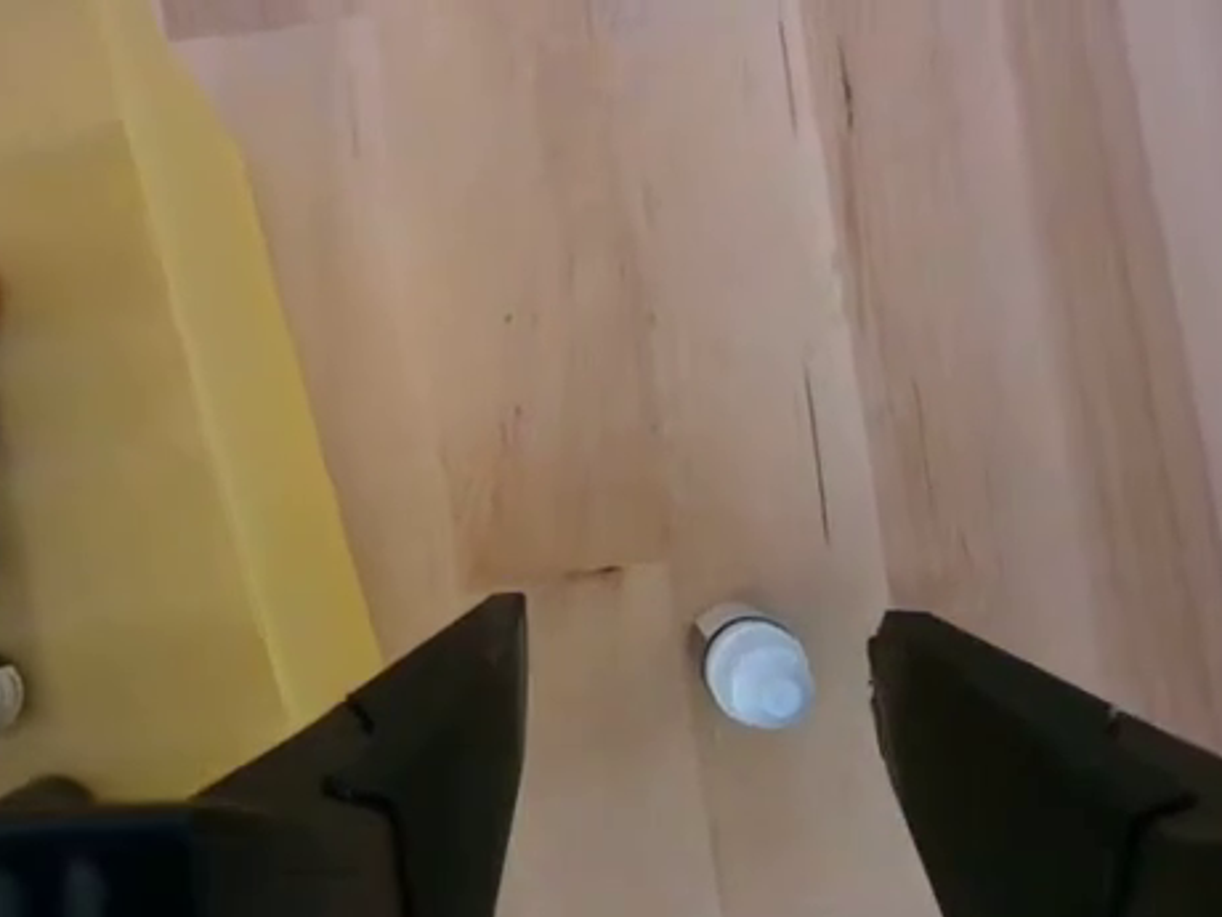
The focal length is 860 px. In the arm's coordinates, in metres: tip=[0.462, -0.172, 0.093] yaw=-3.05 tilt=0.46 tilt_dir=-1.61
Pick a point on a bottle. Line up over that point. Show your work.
Bottle: pixel (753, 665)
Spot straight below the gripper: (659, 615)
Offset right in the image ~ 0.012 m
Offset up in the image ~ -0.007 m
Image right, in the arm's axes = (cos(yaw), sin(yaw)) = (cos(-3.05), sin(-3.05)) = (-0.996, -0.091)
Image up, in the arm's axes = (-sin(yaw), cos(yaw)) = (0.091, -0.996)
Move = offset right * image right + offset up * image up = 0.012 * (-0.996, -0.091) + (-0.007) * (0.091, -0.996) = (-0.013, 0.006) m
Goal = tip + move = (0.462, -0.172) + (-0.013, 0.006) = (0.449, -0.166) m
Length of the move = sqrt((-0.013)**2 + 0.006**2) = 0.014 m
Lined up to begin with (within 0.02 m)? 0.014 < 0.02, so yes
